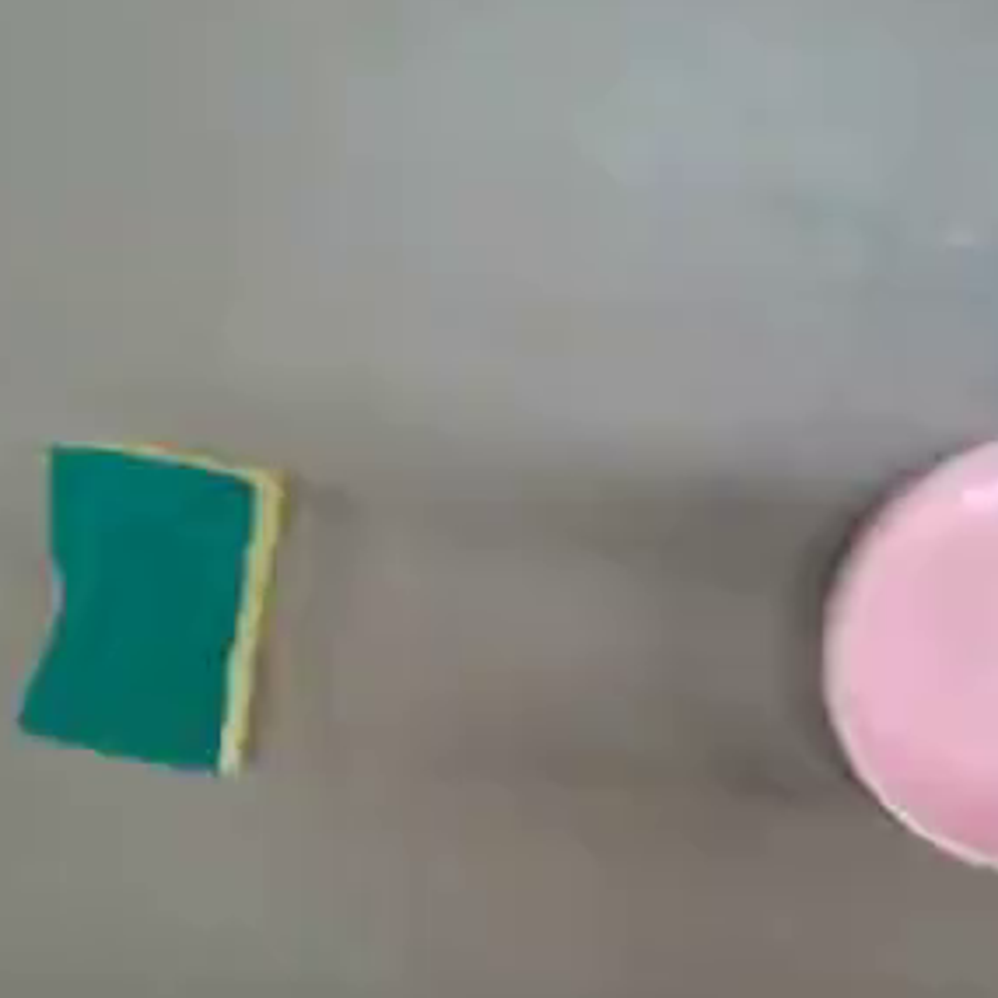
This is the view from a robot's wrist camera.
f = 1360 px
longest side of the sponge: 4.0 inches
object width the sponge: 2.7 inches
